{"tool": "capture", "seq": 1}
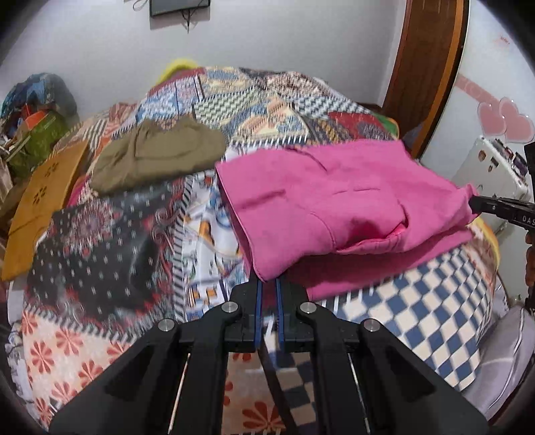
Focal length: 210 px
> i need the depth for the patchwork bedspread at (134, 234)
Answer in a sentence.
In this image, the depth of the patchwork bedspread at (134, 234) is roughly 194 mm.
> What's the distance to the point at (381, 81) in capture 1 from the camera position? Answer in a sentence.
The estimated depth of the point at (381, 81) in capture 1 from the camera is 1712 mm.
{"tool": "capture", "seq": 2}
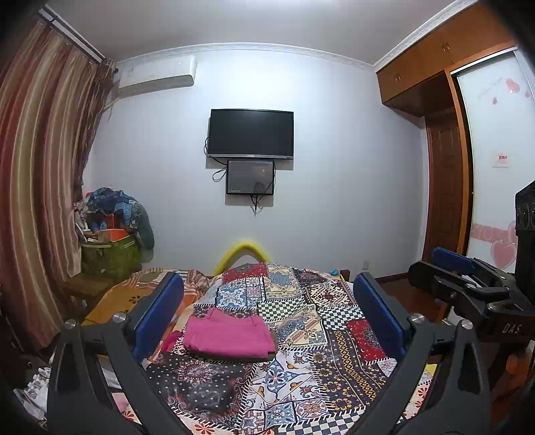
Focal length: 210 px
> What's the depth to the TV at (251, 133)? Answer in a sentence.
Seen from the camera, the TV at (251, 133) lies at a depth of 1633 mm.
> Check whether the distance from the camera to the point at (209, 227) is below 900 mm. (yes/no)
No
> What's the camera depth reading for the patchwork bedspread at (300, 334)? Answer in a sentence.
In camera coordinates, the patchwork bedspread at (300, 334) has a depth of 553 mm.
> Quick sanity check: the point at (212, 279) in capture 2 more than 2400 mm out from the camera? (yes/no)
No
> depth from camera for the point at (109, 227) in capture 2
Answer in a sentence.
The picture puts the point at (109, 227) in capture 2 at a depth of 1321 mm.
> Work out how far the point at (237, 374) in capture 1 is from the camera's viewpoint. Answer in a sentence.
The camera is separated from the point at (237, 374) in capture 1 by 111 mm.
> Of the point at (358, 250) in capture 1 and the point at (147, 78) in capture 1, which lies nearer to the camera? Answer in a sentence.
Of the point at (358, 250) in capture 1 and the point at (147, 78) in capture 1, the lower depth value goes to the point at (358, 250) in capture 1.
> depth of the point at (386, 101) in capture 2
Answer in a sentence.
The point at (386, 101) in capture 2 lies at roughly 1707 mm from the camera.
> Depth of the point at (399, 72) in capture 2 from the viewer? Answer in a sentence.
The picture puts the point at (399, 72) in capture 2 at a depth of 1346 mm.
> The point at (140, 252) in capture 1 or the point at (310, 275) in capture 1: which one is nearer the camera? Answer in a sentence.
Looking at the point at (140, 252) in capture 1 and the point at (310, 275) in capture 1, the camera sits closer to the point at (310, 275) in capture 1.
